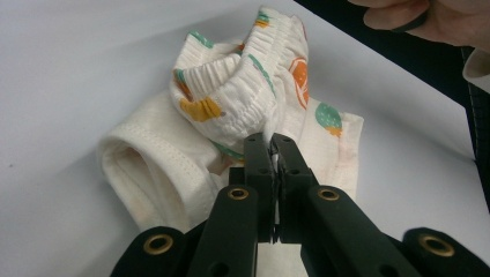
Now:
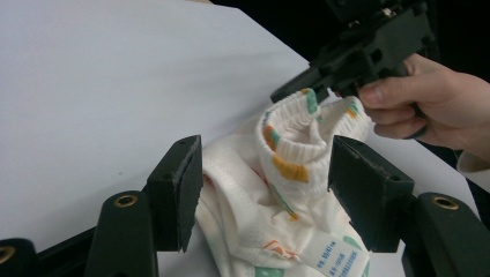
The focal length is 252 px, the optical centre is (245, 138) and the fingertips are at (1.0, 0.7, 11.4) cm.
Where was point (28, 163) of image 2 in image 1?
out of view
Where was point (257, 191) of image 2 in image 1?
[205, 153]
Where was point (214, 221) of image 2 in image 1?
[150, 204]
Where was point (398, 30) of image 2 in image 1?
out of view
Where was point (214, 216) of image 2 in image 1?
[150, 199]
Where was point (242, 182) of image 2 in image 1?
[184, 147]
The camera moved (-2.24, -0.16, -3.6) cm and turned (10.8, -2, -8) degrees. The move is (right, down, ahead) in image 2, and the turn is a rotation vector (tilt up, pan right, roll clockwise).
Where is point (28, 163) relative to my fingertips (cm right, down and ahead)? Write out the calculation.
In image 1: out of view, so can't triangulate
Depth by eye ≈ 12.2 cm
Right of the camera = (x − centre x) × depth ÷ focal length = (28 − 245) × 12.2 ÷ 252 = -10.5 cm
Down from the camera = (y − centre y) × depth ÷ focal length = (163 − 138) × 12.2 ÷ 252 = 1.2 cm
From the fingertips = (right, down, depth) − fingertips = (-10.5, 1.2, 12.2) − (1.0, 0.7, 11.4) = (-11.5, 0.5, 0.8) cm
If I closed now, would that point be between the fingertips? no
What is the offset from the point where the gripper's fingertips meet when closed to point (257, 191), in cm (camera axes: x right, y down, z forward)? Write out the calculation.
In image 1: (205, 153)
Lens distortion: small
Corrected for the turn = (205, 153) rotated by (-10.8, 2, 8) degrees = (208, 196)
Shift in x = 208 − 257 = -49 px
Pixels from centre = 208 − 245 = -37 px
Depth = (focal length × move right − pixels from centre × move ahead) ÷ shift = (252 × (-2.24) − (-37) × (-3.6)) ÷ (-49) = (-564.48 − 133.2) ÷ (-49) = -697.68 ÷ (-49) = 14.2 cm
Right of the camera = (x − centre x) × depth ÷ focal length = (257 − 245) × 14.2 ÷ 252 = 0.7 cm
Down from the camera = (y − centre y) × depth ÷ focal length = (191 − 138) × 14.2 ÷ 252 = 3.0 cm
From the fingertips = (right, down, depth) − fingertips = (0.7, 3.0, 14.2) − (1.0, 0.7, 11.4) = (-0.3, 2.3, 2.8) cm
If I closed now, would that point be between the fingertips? no
